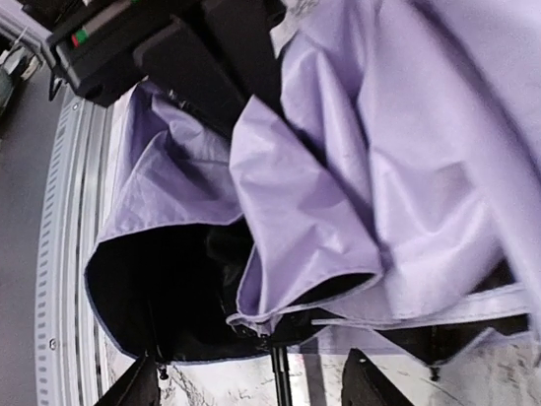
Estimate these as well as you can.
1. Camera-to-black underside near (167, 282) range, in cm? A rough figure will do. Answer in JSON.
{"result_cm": 13}
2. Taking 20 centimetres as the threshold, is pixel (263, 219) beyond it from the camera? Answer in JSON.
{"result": false}
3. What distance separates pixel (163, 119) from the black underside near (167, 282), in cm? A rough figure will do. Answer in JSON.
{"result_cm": 7}
